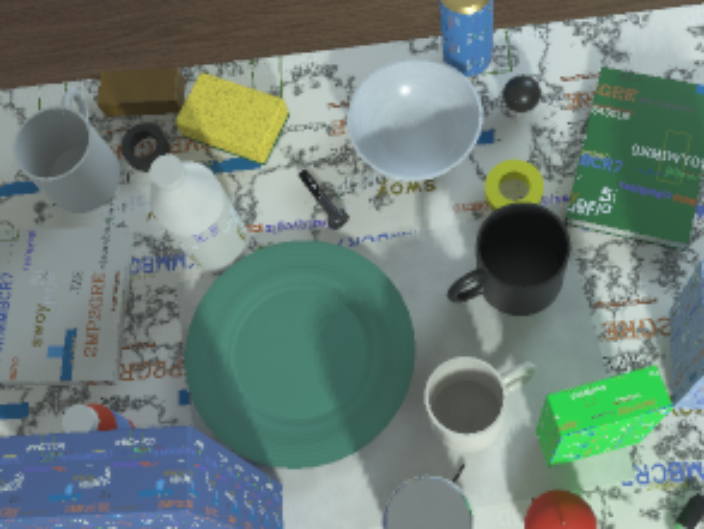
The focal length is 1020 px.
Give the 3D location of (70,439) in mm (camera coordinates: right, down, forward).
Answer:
(-187, 116, 675)

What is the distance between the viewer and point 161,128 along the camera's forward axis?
112.7 centimetres

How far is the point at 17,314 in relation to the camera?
1.058m

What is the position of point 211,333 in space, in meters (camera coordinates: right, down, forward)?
(-0.142, 0.070, 1.032)

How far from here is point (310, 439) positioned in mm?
987

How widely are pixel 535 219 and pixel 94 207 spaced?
471 millimetres

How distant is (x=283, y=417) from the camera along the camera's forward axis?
1003 mm

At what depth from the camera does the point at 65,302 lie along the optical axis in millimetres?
1055

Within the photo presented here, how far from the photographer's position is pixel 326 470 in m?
0.986

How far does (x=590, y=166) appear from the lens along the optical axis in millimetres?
1031

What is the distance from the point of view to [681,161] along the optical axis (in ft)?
3.352

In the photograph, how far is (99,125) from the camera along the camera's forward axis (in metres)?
1.138

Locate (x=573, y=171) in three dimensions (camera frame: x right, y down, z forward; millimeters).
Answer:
(227, -96, 1054)

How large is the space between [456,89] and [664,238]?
0.259 meters
